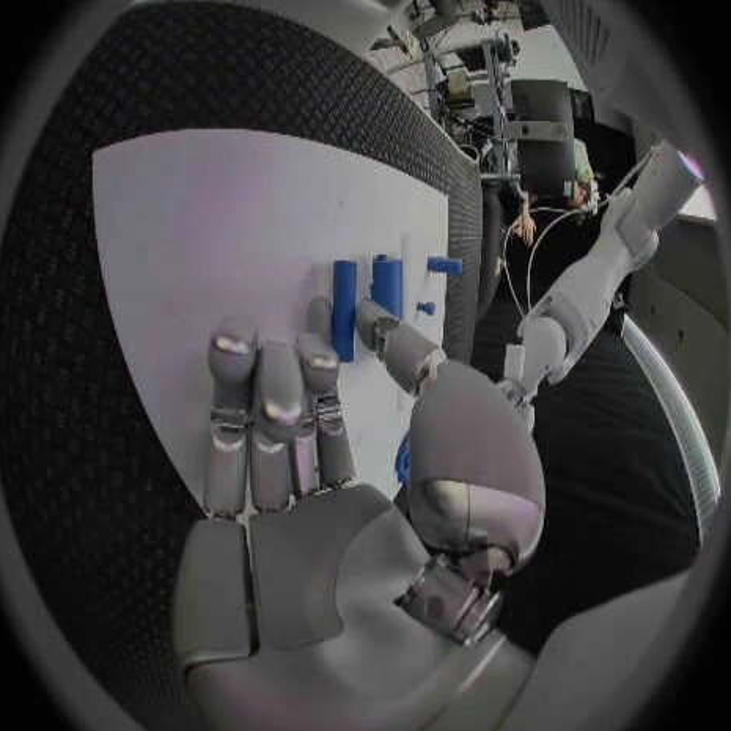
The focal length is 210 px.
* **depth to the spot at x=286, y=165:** 3.9 inches
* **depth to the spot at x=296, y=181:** 4.2 inches
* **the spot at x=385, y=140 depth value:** 6.3 inches
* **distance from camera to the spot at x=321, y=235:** 5.1 inches
